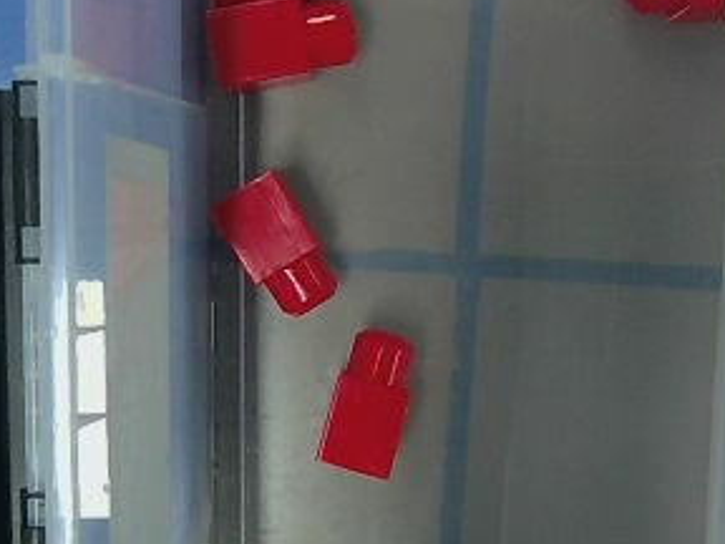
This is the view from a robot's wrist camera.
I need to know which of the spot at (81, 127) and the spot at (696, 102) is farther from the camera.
The spot at (696, 102).
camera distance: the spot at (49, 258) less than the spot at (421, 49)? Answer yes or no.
Yes.
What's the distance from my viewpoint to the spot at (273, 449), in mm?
496 mm.
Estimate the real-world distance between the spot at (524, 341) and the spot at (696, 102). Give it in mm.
121 mm.
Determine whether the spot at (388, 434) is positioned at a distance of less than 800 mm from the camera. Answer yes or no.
Yes.
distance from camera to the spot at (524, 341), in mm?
497 mm.
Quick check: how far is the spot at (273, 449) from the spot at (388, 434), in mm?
59 mm.
